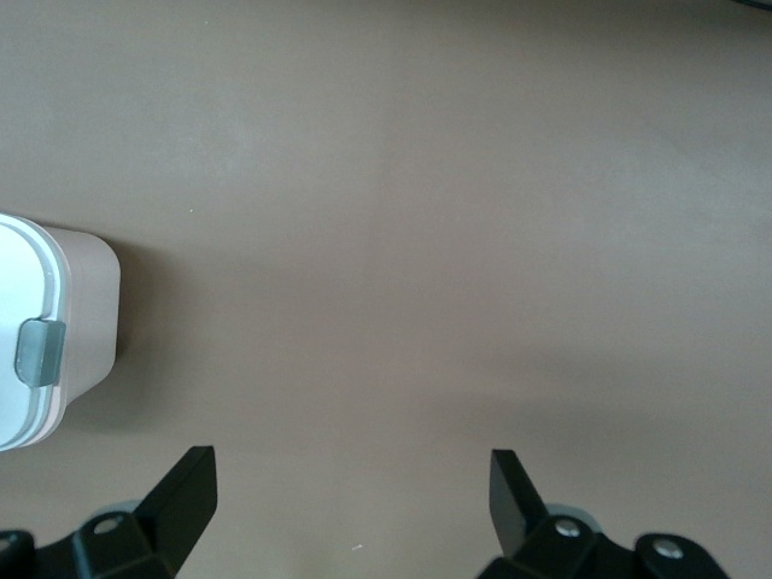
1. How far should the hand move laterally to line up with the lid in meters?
0.322 to the left
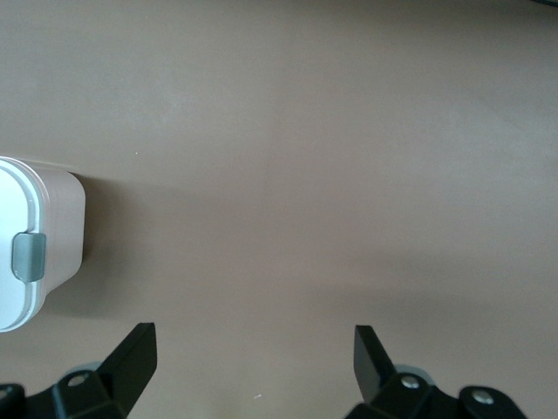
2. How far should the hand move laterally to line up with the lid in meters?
0.324 to the left
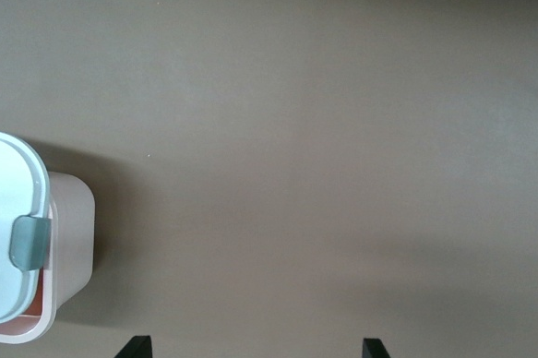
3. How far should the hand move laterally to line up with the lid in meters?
0.287 to the left
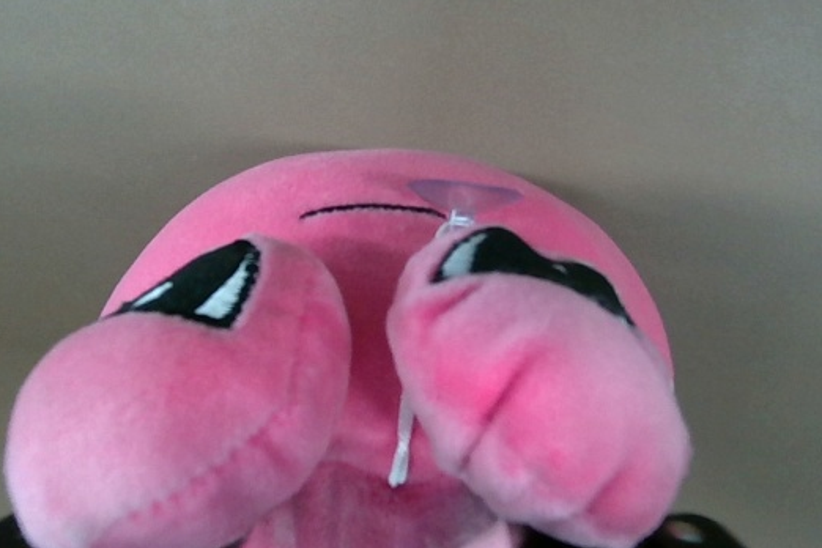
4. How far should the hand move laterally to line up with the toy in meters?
0.006 to the left
